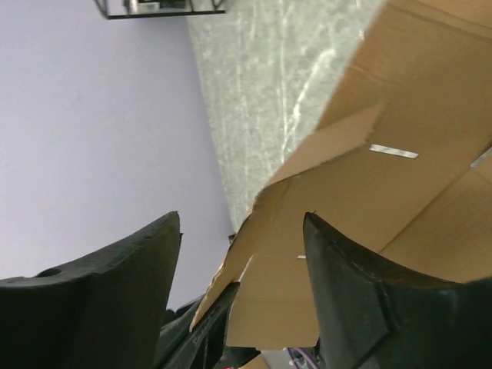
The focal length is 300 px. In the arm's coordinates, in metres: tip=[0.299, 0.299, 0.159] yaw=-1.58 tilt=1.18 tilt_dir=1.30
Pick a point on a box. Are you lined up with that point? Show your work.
Box: at (393, 167)
Where the gripper would land if lowered straight down: (374, 182)
Error right in the picture: about 0.002 m
Error up in the picture: about 0.009 m
Picture right, in the arm's axes = (cos(yaw), sin(yaw)) = (cos(-1.58), sin(-1.58)) = (-0.009, -1.000)
Picture up, in the arm's axes = (-sin(yaw), cos(yaw)) = (1.000, -0.009)
Move = error right * picture right + error up * picture up = 0.002 * (-0.009, -1.000) + 0.009 * (1.000, -0.009) = (0.009, -0.002) m
New position = tip + move = (0.299, 0.299) + (0.009, -0.002) = (0.308, 0.297) m
Distance to move = sqrt(0.009^2 + (-0.002)^2) = 0.009 m
Lined up (within 0.02 m)? 0.009 < 0.02, so yes
